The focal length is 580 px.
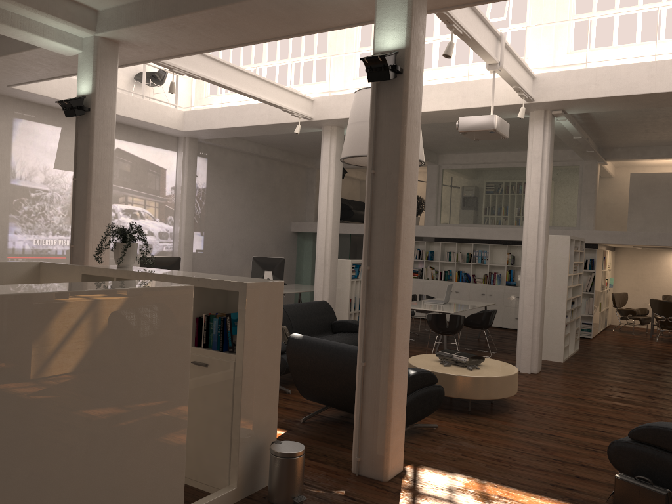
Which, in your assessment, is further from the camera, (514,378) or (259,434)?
(514,378)

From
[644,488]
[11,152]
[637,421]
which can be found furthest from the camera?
[11,152]

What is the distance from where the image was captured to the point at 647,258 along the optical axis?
1920 cm

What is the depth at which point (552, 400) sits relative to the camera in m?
9.11

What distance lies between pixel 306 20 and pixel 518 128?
8686mm

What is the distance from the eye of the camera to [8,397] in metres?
3.31

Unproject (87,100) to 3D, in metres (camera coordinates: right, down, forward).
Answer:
(-3.47, -2.12, 8.12)

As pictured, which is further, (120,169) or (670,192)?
(670,192)

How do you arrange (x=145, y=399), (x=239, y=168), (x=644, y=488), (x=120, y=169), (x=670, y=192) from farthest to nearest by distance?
(x=239, y=168), (x=670, y=192), (x=120, y=169), (x=644, y=488), (x=145, y=399)

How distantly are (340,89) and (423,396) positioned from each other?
881 centimetres

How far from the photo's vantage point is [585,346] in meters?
14.7

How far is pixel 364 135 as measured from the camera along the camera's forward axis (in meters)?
8.95

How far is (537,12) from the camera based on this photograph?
11.5m

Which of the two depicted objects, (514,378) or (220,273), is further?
(220,273)

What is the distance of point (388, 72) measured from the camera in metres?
5.44

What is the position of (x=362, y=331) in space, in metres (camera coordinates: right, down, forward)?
(0.26, 0.79, 5.78)

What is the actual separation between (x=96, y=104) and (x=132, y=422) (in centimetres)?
554

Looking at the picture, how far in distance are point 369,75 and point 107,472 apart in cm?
401

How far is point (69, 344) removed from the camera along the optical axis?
3.62 meters

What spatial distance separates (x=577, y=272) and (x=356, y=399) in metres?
9.49

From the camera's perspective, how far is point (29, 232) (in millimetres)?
12648

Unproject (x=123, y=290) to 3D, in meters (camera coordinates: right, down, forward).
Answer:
(-1.44, 0.26, 3.94)

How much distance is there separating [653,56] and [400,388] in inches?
293
